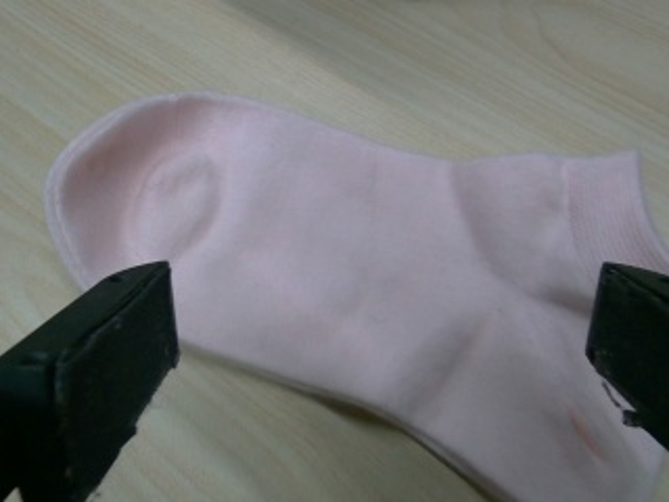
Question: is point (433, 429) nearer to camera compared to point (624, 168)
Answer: Yep

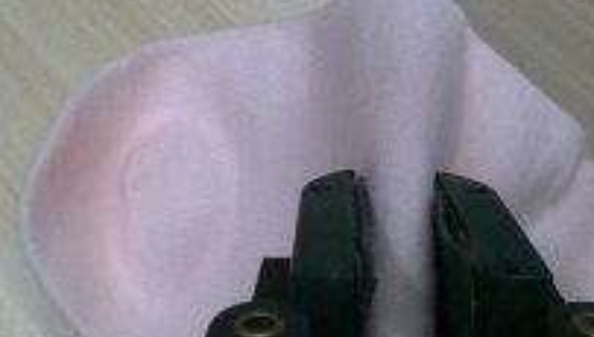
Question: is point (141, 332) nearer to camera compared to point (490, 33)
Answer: Yep

